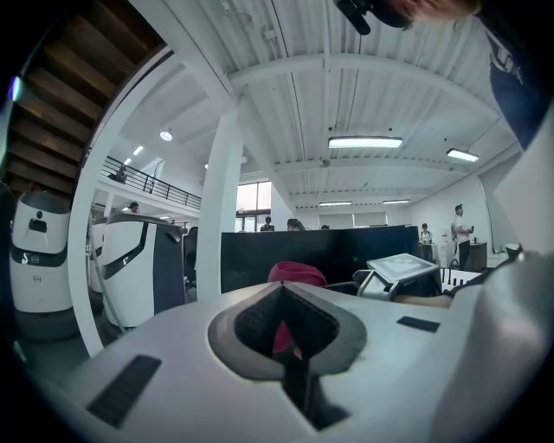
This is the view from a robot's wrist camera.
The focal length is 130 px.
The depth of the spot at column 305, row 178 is 349 cm.
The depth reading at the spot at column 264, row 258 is 22 cm.
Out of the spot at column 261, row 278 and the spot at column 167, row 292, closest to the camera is the spot at column 261, row 278.
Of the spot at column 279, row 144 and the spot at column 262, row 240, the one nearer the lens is the spot at column 262, row 240.
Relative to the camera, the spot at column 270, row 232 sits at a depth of 23 cm.
